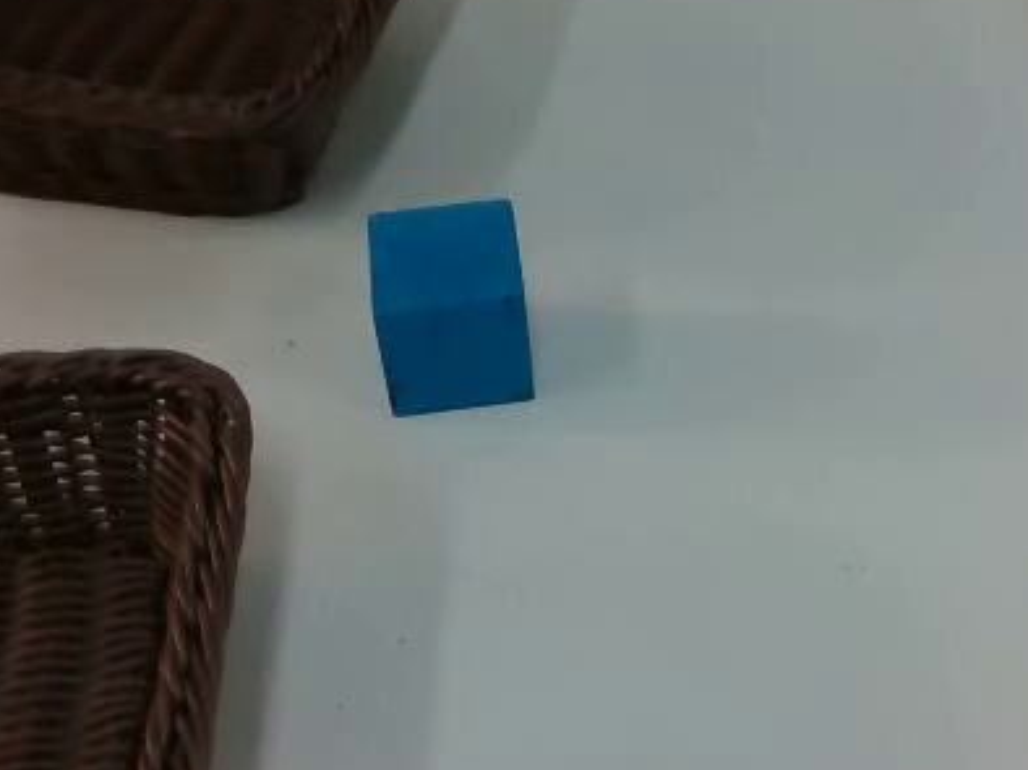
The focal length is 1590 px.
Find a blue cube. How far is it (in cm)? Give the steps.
Pixel: (452, 324)
Opposite edges: (436, 207), (461, 406)
Size in the image = sqrt((461 - 436)^2 + (406 - 207)^2) = 201 px
Physical size: about 6.6 cm
Depth = focal length * physical size / size in the image = 1590 * 6.6 / 201 = 52.2 cm
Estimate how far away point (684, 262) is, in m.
0.581
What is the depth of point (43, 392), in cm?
46.2
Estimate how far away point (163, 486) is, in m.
0.470
